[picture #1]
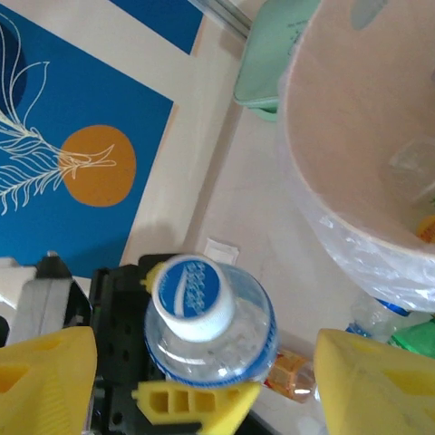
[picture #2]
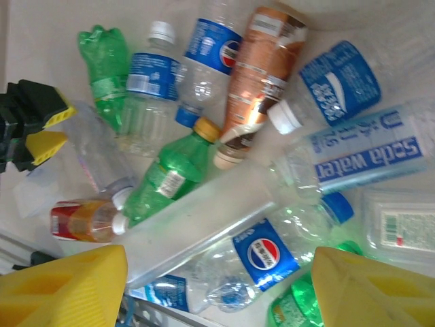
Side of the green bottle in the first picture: right.
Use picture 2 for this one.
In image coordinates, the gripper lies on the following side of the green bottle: left.
